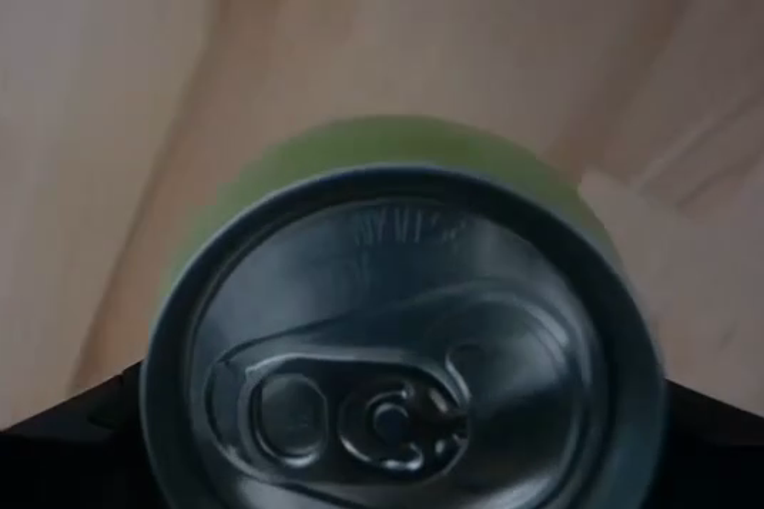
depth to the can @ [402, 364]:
6.0 cm
